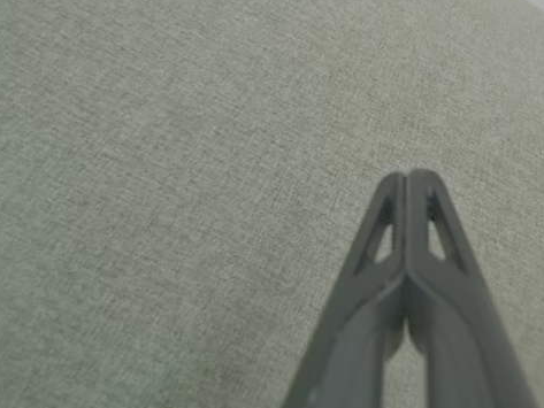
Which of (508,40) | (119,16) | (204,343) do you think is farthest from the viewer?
(508,40)

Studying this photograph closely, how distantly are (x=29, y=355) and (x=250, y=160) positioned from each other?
87mm

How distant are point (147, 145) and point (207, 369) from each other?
7.6 cm

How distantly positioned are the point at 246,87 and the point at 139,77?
3.8 centimetres

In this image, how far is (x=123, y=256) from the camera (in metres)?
0.17

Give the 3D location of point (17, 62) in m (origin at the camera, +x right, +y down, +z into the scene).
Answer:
(-0.082, -0.047, 0.201)

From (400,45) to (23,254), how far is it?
18.7 centimetres

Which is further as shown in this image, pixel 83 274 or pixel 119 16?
pixel 119 16

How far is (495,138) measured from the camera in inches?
9.64

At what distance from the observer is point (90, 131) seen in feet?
0.63

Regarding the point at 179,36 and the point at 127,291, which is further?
the point at 179,36

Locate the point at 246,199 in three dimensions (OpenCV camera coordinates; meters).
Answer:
(-0.008, -0.002, 0.192)

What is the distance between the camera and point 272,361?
167mm

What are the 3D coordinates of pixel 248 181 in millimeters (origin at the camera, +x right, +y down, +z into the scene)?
(-7, -8, 196)

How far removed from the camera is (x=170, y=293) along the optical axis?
0.17 m

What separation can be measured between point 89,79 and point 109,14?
36 mm

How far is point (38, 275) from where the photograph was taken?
0.17 m

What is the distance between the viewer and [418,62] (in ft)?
0.86

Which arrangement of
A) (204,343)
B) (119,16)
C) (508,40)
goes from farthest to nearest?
(508,40) → (119,16) → (204,343)

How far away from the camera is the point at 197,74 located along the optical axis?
8.53 inches

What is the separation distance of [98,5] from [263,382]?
0.503 ft

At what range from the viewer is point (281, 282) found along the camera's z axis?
0.588 feet

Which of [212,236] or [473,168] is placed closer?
[212,236]
